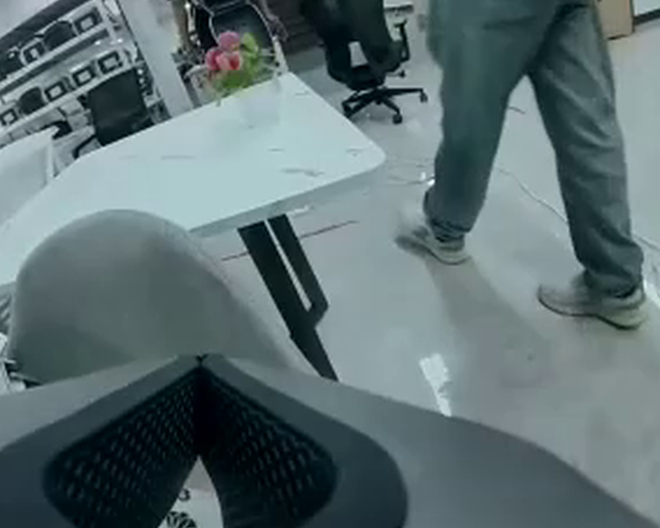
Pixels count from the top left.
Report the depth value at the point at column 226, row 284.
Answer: 10.8 inches
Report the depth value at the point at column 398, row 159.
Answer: 75.9 inches
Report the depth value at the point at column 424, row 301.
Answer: 46.9 inches
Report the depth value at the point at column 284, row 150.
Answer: 16.5 inches
